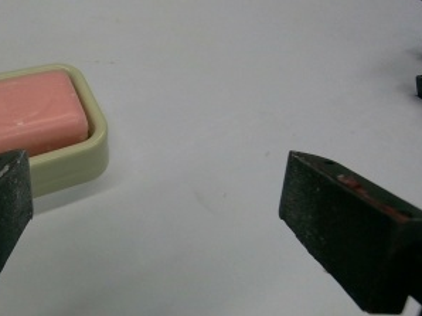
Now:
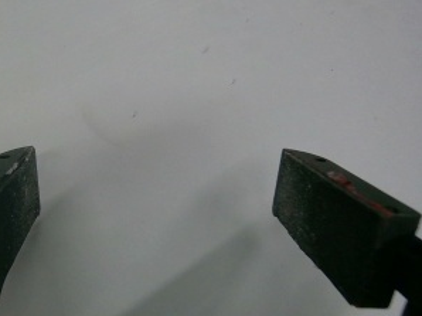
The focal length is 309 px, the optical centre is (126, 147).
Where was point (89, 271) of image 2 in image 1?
[206, 289]
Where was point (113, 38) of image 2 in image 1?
[207, 141]
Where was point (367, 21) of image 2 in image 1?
[377, 140]
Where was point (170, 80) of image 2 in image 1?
[245, 173]
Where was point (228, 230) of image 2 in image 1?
[285, 274]
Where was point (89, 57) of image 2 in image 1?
[194, 153]
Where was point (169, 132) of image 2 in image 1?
[246, 209]
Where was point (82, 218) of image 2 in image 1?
[200, 257]
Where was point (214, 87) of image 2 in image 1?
[273, 180]
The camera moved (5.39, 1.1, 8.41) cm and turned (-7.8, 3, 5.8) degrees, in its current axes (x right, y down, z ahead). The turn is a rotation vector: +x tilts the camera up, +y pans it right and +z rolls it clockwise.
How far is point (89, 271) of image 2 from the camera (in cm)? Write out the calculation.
Same point in image 1: (206, 289)
Lens distortion: small
With the camera's turn undone = (206, 289) rotated by (7.8, -3, -5.8) degrees = (197, 232)
Shift in x = 197 - 89 = 108 px
Pixels from centre = 197 - 126 = 71 px
Depth = (focal length * move right - pixels from centre * move ahead) / shift = (309 * 5.39 - 71 * 8.41) / 108 = (1665.51 - 597.11) / 108 = 1068.4 / 108 = 9.9 cm
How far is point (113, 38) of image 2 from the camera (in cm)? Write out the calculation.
Same point in image 1: (207, 141)
Lens distortion: small
With the camera's turn undone = (207, 141) rotated by (7.8, -3, -5.8) degrees = (188, 92)
Shift in x = 188 - 113 = 75 px
Pixels from centre = 188 - 126 = 62 px
Depth = (focal length * move right - pixels from centre * move ahead) / shift = (309 * 5.39 - 62 * 8.41) / 75 = (1665.51 - 521.42) / 75 = 1144.09 / 75 = 15.3 cm
